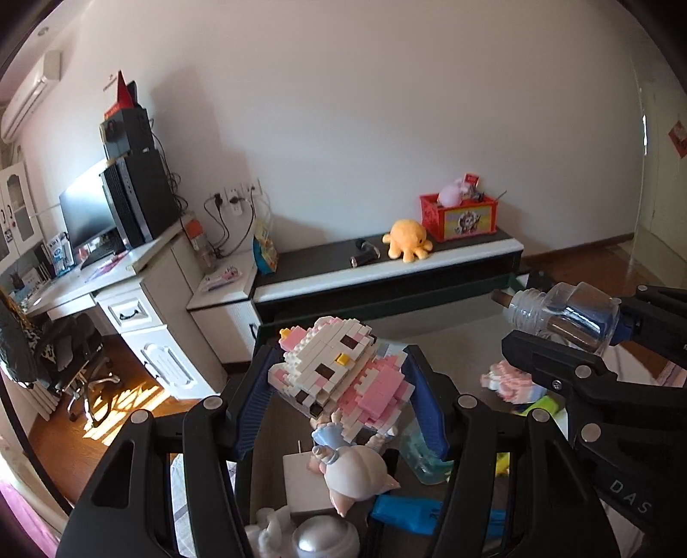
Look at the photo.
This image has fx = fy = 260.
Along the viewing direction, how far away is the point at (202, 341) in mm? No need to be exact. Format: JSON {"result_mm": 1031}
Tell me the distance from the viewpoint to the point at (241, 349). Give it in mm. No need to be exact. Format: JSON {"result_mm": 1093}
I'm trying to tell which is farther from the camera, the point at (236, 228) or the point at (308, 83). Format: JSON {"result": "point at (236, 228)"}
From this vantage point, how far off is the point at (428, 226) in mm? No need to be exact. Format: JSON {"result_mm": 1171}
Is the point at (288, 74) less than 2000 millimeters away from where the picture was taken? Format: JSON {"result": true}
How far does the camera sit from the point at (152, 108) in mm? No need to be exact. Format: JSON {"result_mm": 820}
